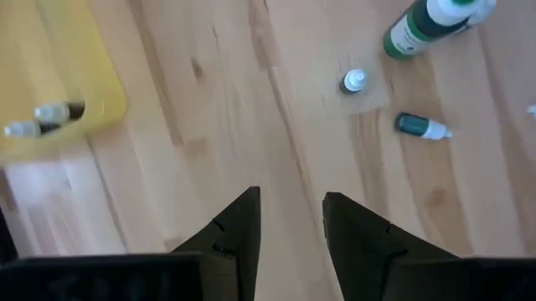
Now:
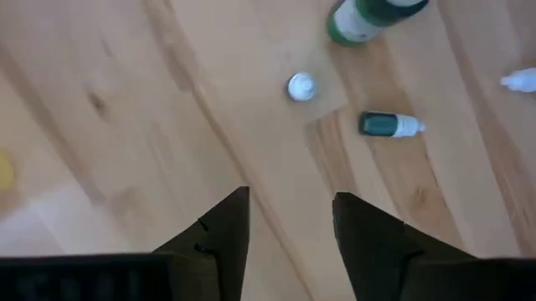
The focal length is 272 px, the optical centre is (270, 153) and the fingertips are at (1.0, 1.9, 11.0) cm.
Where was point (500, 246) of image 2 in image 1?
[504, 245]
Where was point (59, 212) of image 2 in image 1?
[148, 147]
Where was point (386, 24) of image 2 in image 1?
[430, 39]
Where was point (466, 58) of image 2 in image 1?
[498, 82]
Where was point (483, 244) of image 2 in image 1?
[488, 243]
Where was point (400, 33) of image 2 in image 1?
[443, 54]
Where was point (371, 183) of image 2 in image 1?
[397, 176]
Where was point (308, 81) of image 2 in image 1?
[361, 75]
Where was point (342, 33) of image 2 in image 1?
[394, 44]
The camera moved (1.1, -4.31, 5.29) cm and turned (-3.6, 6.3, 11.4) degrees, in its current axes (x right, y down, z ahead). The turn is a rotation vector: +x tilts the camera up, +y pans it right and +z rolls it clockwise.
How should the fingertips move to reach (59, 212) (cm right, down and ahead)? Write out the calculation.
Match in image 1: (148, 147)
Lens distortion: small
Corrected for the turn = (148, 147) rotated by (3.6, -6.3, -11.4) degrees = (110, 158)
Shift in y = 158 - 212 = -54 px
Pixels from centre = 158 - 153 = 5 px
Depth = (focal length · move down - pixels from centre · move ahead) / shift = (272 · (-4.31) - 5 · 5.29) / (-54) = (-1172.32 - 26.45) / (-54) = -1198.77 / (-54) = 22.2 cm
Right of the camera ≈ -17.5 cm
Down from the camera ≈ 4.9 cm
From the fingertips = (right, down, depth) - fingertips = (-17.5, 4.9, 22.2) - (1.0, 1.9, 11.0) = (-18.5, 3.0, 11.2) cm
Is that point where the fingertips would close? no
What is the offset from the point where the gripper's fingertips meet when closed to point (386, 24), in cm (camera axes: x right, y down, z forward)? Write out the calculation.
Match in image 1: (430, 39)
Lens distortion: small
Corrected for the turn = (430, 39) rotated by (3.6, -6.3, -11.4) degrees = (370, -1)
Shift in y = -1 - 24 = -25 px
Pixels from centre = -1 - 153 = -154 px
Depth = (focal length · move down - pixels from centre · move ahead) / shift = (272 · (-4.31) - (-154) · 5.29) / (-25) = (-1172.32 - (-814.66)) / (-25) = -357.66 / (-25) = 14.3 cm
Right of the camera = (x - centre x) · depth / focal length = (386 - 270) · 14.3 / 272 = 6.1 cm
Down from the camera = (y - centre y) · depth / focal length = (24 - 153) · 14.3 / 272 = -6.8 cm
From the fingertips = (right, down, depth) - fingertips = (6.1, -6.8, 14.3) - (1.0, 1.9, 11.0) = (5.1, -8.7, 3.3) cm
Is that point where the fingertips would close? no
